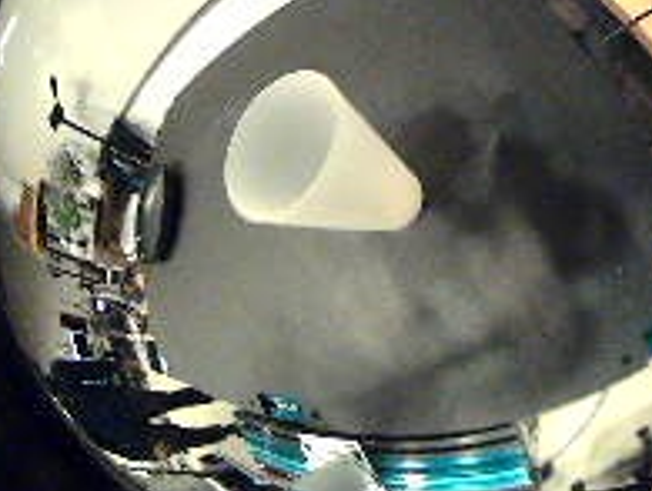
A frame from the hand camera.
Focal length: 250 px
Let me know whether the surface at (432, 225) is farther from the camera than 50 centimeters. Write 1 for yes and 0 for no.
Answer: 0
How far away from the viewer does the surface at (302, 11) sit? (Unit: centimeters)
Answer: 44.9
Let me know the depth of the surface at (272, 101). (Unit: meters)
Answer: 0.160
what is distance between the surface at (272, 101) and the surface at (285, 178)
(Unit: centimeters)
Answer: 5.8
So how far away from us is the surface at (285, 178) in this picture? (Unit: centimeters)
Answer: 19.7
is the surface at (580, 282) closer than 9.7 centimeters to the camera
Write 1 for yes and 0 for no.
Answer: 0
